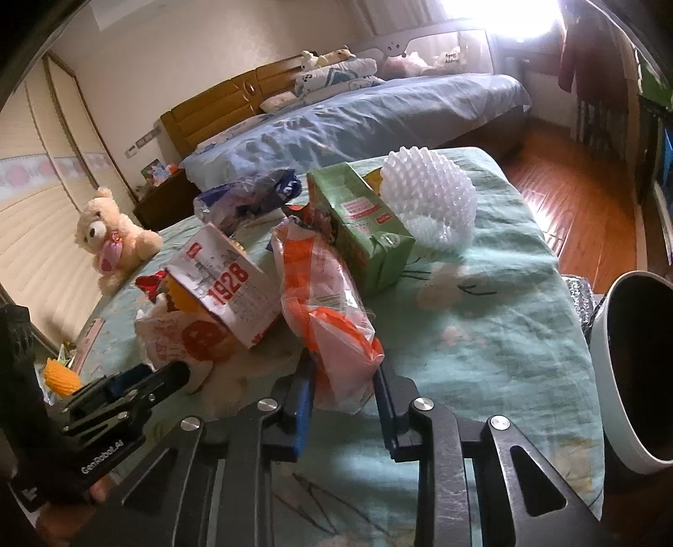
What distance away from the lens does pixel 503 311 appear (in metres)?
0.14

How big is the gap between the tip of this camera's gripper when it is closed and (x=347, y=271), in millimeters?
46

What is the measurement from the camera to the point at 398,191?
155 mm

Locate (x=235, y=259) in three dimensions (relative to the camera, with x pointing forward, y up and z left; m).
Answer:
(0.162, 0.020, 0.071)

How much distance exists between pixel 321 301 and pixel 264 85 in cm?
279.9

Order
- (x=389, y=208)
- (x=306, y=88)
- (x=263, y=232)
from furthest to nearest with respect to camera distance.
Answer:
(x=306, y=88) > (x=263, y=232) > (x=389, y=208)

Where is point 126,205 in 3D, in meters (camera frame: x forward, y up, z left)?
(1.600, 0.738, 1.888)

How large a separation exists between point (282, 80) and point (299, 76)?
97.5 cm

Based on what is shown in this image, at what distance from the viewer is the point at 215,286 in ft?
0.50

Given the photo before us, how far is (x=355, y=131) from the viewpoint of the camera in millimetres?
565

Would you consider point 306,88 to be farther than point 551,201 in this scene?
Yes

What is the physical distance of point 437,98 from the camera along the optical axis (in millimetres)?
666

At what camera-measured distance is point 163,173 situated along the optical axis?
5.470ft

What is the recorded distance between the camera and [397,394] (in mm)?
85

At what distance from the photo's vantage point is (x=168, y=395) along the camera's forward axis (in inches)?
5.02

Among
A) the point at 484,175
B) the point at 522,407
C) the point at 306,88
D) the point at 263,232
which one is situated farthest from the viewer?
the point at 306,88

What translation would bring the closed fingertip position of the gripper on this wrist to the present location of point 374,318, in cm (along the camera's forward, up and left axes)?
(3.5, 1.8, -2.0)

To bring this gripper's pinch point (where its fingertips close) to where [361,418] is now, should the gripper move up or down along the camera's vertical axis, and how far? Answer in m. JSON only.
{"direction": "down", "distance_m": 0.031}

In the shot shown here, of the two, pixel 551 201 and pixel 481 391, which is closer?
pixel 481 391

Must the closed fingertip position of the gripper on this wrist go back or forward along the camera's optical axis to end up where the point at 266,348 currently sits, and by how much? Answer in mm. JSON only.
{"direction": "forward", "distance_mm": 46}

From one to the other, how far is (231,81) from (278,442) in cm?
282.0

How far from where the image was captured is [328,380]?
0.11m

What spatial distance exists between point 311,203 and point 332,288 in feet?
0.26

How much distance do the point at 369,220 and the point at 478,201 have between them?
136 mm

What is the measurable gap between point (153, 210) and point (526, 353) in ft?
7.83

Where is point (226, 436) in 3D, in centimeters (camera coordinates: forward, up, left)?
(6.6, -4.6, 3.6)

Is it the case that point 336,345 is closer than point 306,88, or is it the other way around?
point 336,345
